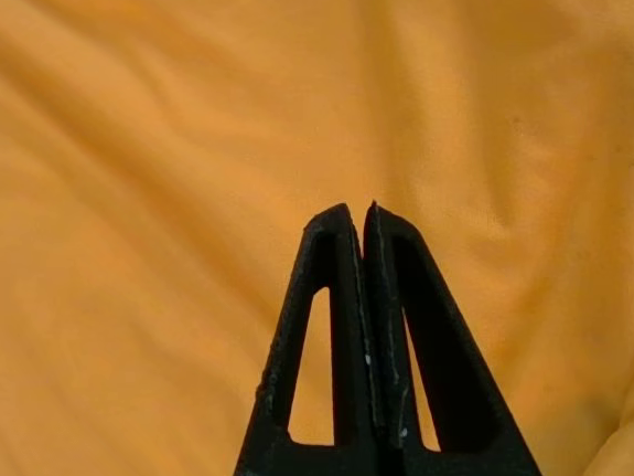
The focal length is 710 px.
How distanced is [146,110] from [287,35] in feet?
0.187

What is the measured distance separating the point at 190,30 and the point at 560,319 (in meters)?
0.154

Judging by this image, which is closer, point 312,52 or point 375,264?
point 375,264

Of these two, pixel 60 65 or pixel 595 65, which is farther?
pixel 60 65

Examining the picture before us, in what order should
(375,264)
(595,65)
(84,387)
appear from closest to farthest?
1. (375,264)
2. (595,65)
3. (84,387)

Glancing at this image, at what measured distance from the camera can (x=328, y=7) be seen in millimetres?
232

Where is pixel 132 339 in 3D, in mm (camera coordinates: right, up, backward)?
(-66, -36, -252)

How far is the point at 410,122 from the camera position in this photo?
0.726 ft

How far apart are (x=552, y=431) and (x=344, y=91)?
4.73 inches

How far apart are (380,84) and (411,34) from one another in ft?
0.057

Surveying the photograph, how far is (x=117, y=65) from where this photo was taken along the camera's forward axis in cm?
25.5

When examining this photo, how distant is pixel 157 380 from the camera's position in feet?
0.820

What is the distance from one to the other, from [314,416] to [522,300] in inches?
2.93

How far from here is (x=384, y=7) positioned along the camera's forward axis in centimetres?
22.5

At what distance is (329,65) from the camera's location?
0.232 meters

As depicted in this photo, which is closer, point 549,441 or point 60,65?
point 549,441

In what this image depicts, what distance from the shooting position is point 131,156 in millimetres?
252

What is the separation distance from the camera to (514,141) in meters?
0.208

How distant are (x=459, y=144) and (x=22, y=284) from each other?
0.166m

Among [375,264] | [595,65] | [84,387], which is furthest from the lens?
[84,387]

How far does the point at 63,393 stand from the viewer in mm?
258

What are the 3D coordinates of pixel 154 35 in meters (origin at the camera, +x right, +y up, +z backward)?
(-0.058, 0.071, -0.251)

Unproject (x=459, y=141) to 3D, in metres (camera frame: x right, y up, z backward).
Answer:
(0.042, 0.028, -0.215)
